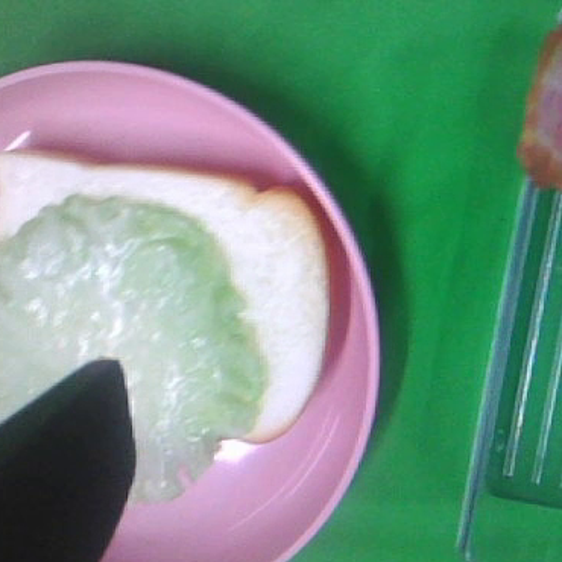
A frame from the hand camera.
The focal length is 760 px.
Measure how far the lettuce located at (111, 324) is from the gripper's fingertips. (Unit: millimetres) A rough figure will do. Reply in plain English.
approx 195 mm
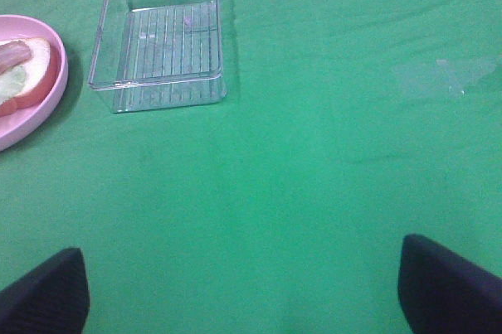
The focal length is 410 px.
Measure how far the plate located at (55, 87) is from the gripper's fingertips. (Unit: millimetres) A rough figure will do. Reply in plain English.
approx 379 mm
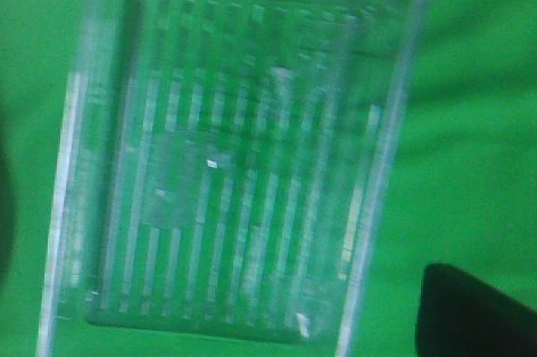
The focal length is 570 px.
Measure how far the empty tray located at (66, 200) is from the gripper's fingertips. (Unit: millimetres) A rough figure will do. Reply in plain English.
approx 178 mm
